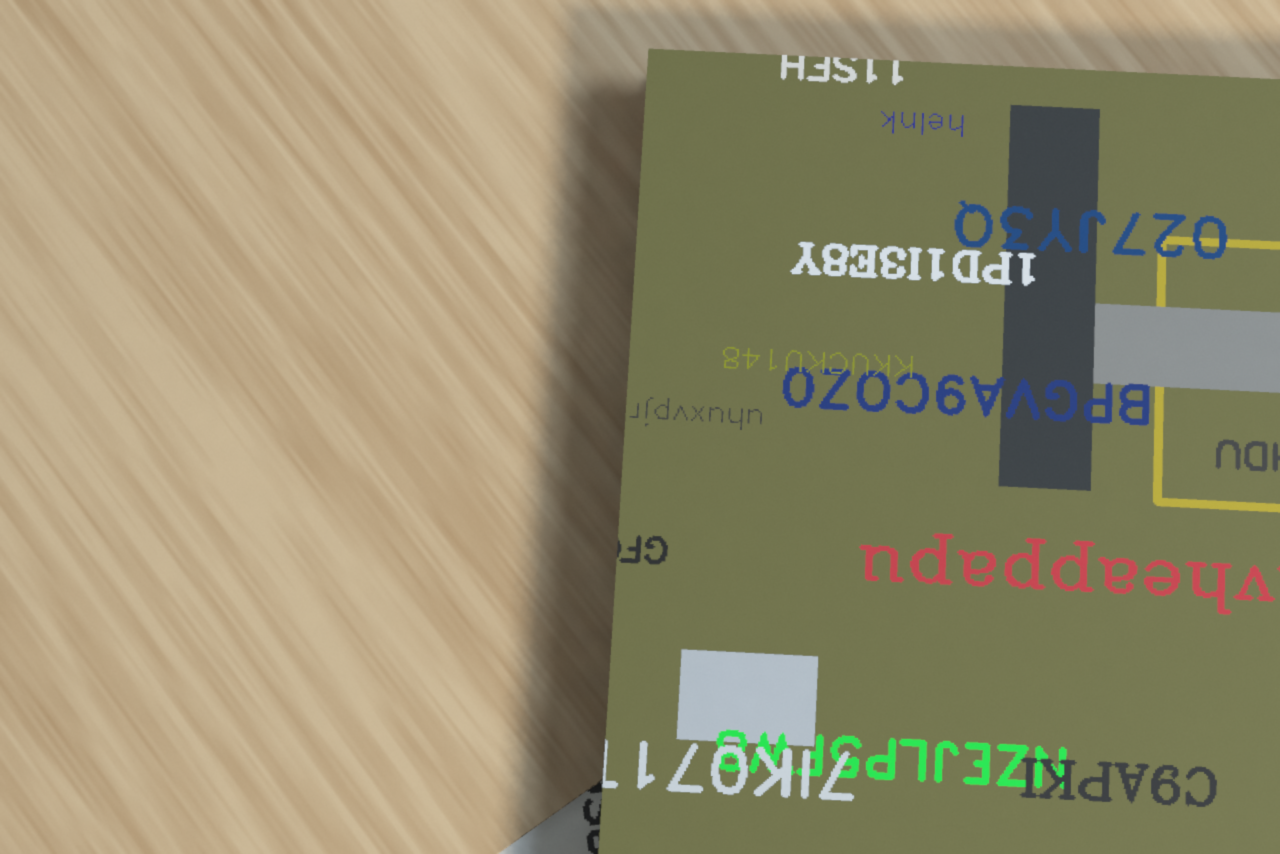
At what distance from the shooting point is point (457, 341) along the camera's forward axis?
0.776 metres

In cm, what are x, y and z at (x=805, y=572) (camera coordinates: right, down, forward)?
(2.7, 2.4, 74.9)

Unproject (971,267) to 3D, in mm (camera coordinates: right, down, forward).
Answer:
(56, -27, 768)

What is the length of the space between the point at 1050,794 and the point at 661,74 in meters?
0.142

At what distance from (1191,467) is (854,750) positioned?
0.074m

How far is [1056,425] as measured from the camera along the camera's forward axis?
75.8 cm

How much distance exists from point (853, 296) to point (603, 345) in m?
0.044

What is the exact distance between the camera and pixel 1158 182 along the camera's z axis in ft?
2.535

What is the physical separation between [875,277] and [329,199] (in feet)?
0.314

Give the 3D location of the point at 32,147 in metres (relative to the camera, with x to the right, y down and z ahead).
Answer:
(-0.105, -0.048, 0.790)

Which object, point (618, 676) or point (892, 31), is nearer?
point (618, 676)

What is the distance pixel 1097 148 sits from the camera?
0.775 meters

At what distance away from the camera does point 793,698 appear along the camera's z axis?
29.19 inches

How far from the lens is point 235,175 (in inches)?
31.00

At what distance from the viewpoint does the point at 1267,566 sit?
2.456 feet

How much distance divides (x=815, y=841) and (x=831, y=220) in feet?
0.354

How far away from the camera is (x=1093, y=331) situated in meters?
0.763

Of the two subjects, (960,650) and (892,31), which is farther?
(892,31)

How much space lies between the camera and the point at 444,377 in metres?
0.774
